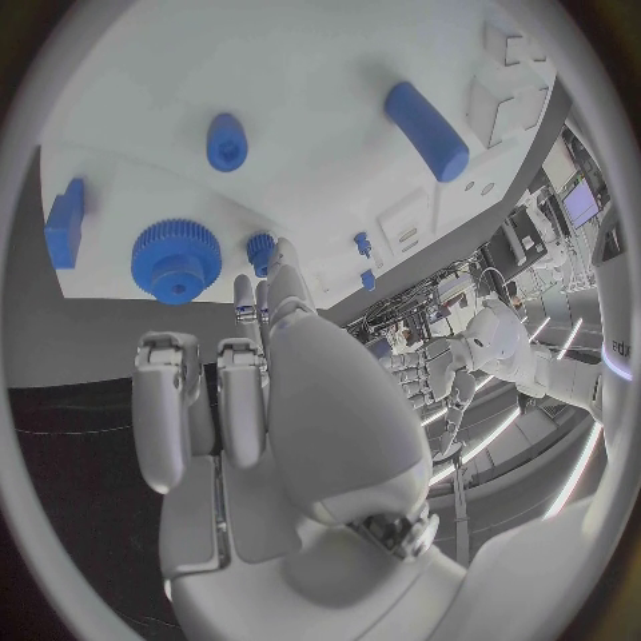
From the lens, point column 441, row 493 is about 2237 mm away.
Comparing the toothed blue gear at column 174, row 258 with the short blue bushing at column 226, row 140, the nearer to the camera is the short blue bushing.
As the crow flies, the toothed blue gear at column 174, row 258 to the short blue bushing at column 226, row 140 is 74 mm.
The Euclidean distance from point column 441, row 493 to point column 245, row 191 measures 4142 mm.
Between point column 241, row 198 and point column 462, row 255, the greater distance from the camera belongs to point column 462, row 255.
